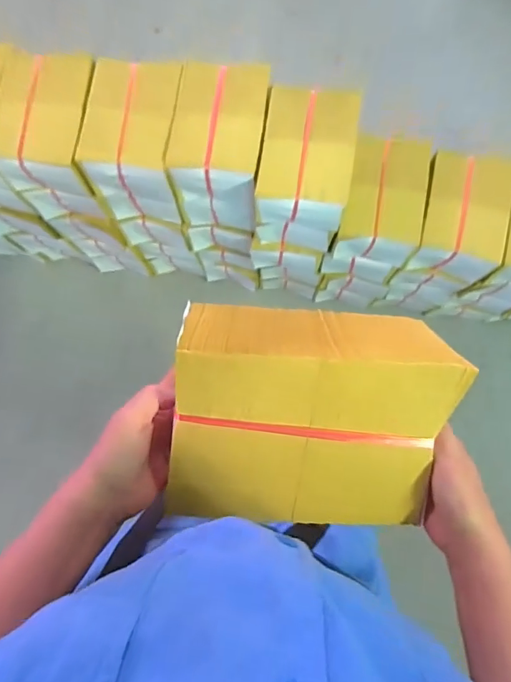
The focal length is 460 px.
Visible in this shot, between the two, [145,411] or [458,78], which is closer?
[145,411]

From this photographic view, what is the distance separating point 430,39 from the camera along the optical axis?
1554mm

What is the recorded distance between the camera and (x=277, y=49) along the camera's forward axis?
1516 mm

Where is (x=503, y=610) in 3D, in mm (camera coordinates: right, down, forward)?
(188, 204, 347)

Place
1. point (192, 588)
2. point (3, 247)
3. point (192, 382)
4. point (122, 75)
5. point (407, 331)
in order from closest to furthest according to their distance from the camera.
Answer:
point (192, 588) < point (192, 382) < point (407, 331) < point (122, 75) < point (3, 247)

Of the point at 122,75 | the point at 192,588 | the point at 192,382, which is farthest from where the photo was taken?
the point at 122,75

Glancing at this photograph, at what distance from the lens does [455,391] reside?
361mm

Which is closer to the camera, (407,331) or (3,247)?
(407,331)

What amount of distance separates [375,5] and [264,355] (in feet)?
5.415

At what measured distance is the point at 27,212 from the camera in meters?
1.012

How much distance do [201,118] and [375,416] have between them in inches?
25.78

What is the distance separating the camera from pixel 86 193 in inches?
34.83

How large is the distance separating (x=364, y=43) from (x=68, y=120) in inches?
46.78

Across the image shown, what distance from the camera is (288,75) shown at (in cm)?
155.6

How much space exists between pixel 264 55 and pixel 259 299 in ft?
2.773

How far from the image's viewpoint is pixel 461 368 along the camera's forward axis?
358mm

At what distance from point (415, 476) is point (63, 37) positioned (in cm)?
157.3

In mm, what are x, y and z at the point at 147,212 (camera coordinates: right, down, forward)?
(-232, -278, 996)

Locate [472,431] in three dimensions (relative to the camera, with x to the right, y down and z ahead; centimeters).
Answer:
(60.2, 25.2, 126.9)

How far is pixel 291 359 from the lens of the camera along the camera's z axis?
0.354 meters

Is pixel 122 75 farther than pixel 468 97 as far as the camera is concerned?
No

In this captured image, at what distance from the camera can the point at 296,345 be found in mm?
371

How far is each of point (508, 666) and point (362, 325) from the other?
0.913 ft
